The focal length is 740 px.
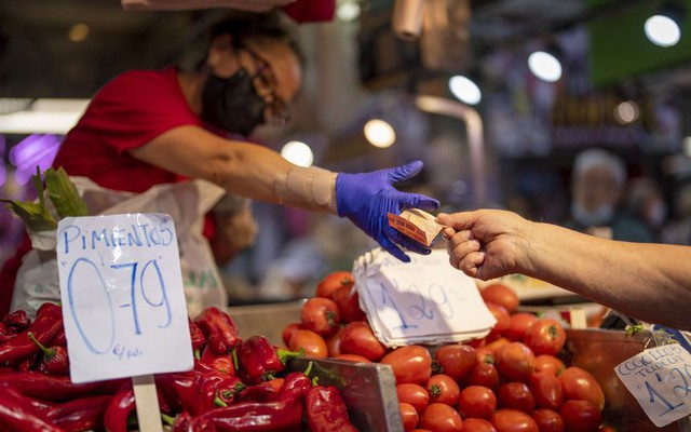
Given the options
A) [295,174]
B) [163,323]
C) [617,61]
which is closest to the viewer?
[163,323]

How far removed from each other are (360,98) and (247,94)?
5839 mm

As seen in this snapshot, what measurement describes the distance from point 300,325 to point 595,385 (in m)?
0.98

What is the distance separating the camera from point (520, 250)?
1.98 metres

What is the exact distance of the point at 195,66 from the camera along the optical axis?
3.18m

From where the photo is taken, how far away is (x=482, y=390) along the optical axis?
2.25 metres

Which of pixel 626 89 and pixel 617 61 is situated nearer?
pixel 617 61

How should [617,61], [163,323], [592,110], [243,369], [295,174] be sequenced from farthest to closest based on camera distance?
[592,110] → [617,61] → [295,174] → [243,369] → [163,323]

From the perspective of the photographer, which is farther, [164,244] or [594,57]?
[594,57]

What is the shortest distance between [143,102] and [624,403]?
2.03 m

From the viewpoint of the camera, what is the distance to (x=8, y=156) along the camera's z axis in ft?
33.0

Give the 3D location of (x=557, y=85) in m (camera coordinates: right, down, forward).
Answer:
(3.29, -2.02, 11.53)

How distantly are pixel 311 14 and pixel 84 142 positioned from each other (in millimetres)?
1077

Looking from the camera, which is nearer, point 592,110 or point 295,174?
point 295,174

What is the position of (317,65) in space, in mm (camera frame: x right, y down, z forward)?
(-309, -1688, 8328)

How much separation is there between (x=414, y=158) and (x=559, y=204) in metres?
3.35

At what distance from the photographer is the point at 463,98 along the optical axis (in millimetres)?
6395

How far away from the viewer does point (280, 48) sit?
10.3 feet

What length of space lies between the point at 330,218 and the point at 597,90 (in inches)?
200

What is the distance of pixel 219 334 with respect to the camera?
211 cm

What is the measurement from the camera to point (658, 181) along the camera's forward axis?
42.9 feet

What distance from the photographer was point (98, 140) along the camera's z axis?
3.03 meters

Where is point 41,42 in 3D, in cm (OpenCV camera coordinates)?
(-340, -194, 830)
